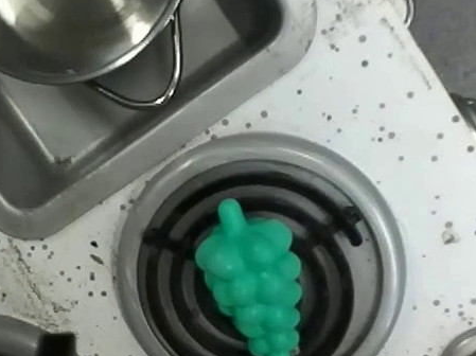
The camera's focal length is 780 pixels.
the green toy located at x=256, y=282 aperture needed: 40 millimetres
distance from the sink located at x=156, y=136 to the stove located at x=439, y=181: 133 millimetres
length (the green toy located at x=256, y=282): 77 millimetres
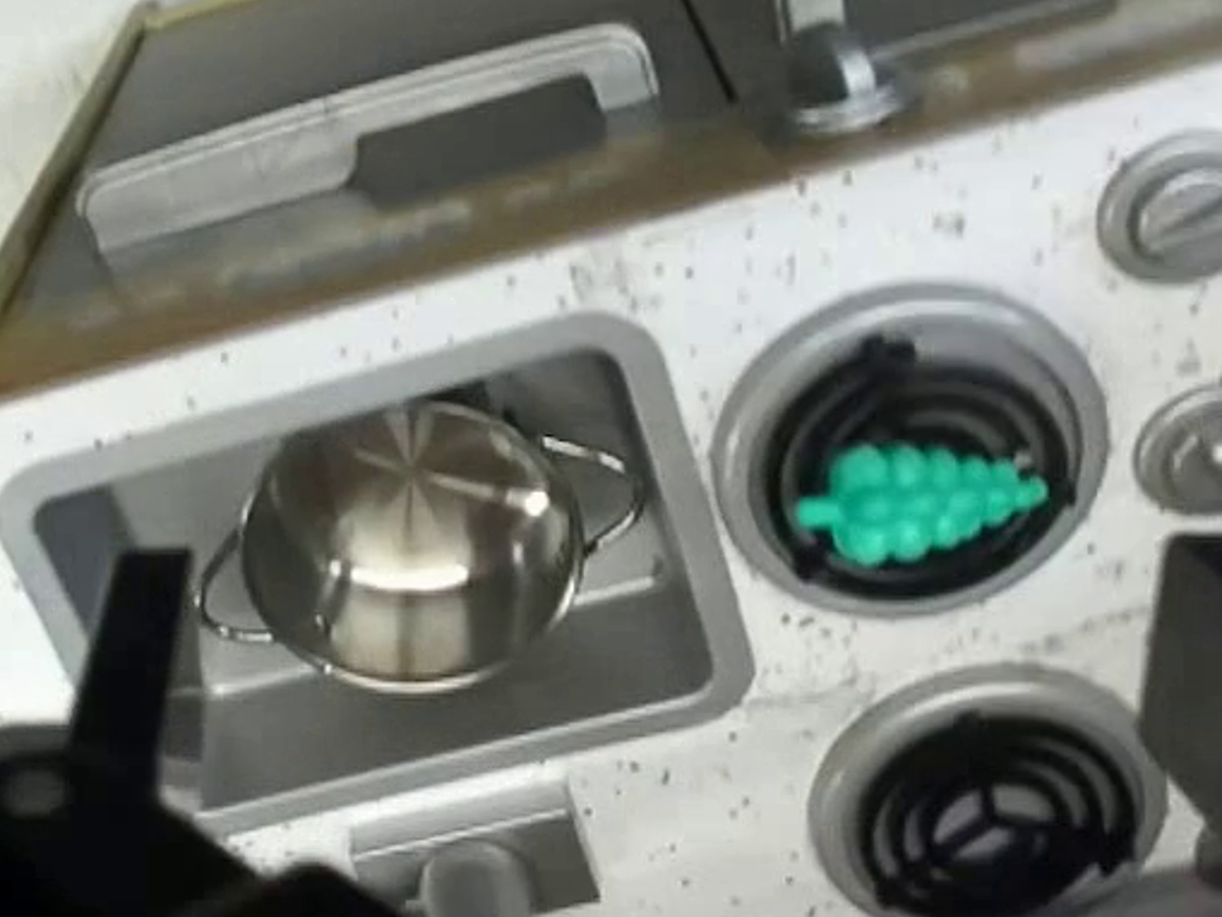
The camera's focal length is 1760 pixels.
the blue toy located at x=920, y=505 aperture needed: 44 millimetres
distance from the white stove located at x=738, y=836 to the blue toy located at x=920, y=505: 193 millimetres
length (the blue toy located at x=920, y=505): 87 millimetres
